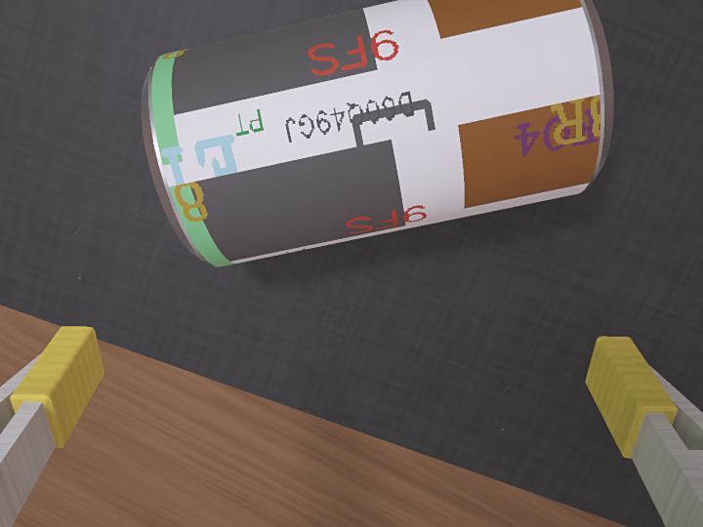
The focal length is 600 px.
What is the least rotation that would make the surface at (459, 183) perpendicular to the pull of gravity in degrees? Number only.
37

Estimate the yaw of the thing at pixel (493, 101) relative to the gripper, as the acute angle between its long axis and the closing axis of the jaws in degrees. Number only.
13

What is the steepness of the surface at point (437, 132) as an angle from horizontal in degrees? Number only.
11

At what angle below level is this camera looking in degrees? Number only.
78

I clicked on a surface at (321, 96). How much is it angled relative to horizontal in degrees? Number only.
17

